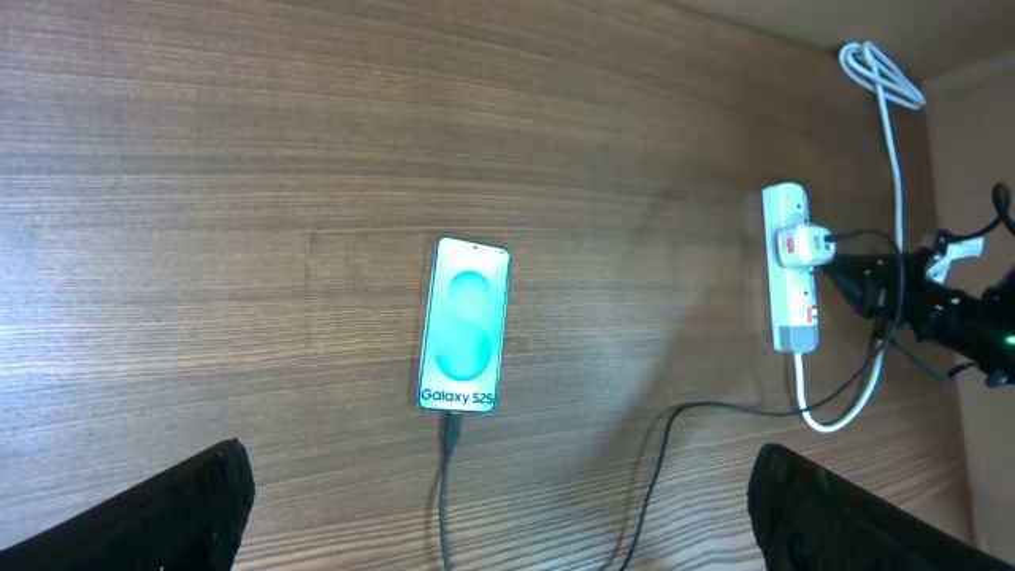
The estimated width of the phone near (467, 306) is 7 cm.
